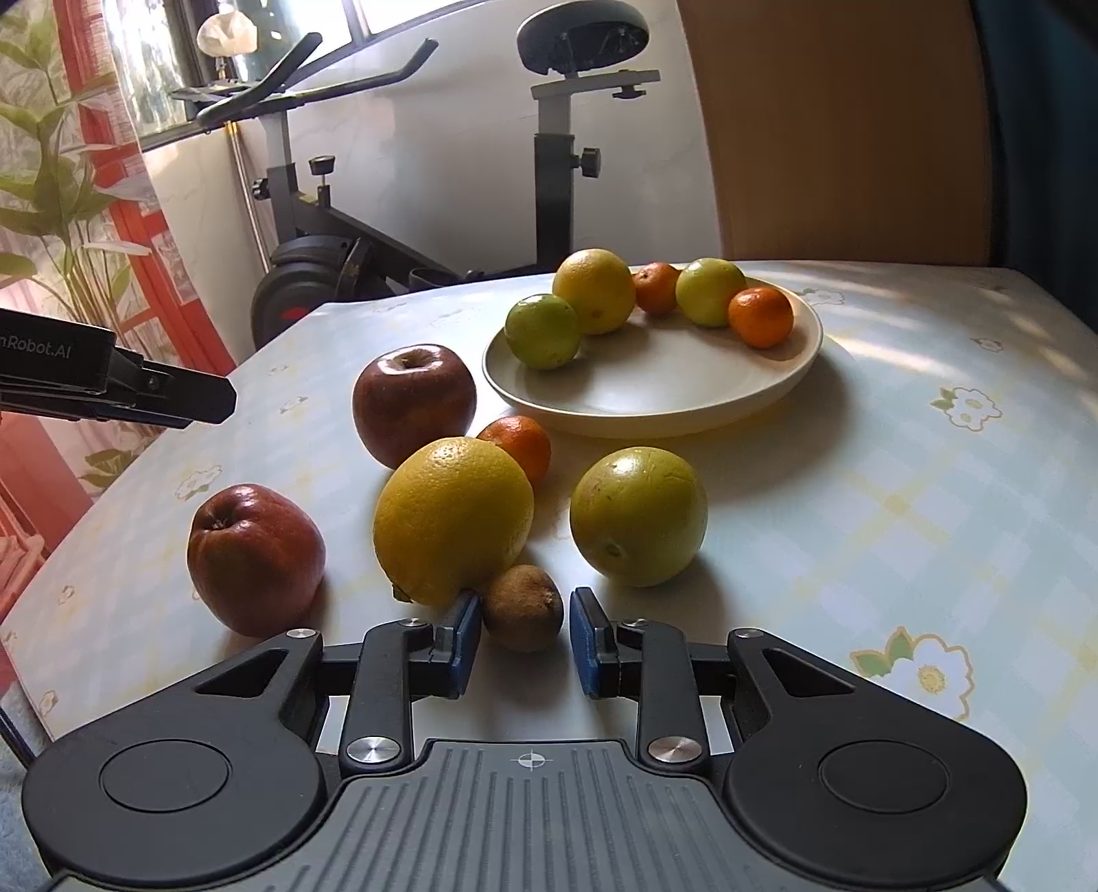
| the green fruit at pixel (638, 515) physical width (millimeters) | 45 |
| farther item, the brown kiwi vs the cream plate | cream plate |
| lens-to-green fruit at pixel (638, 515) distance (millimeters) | 151 |
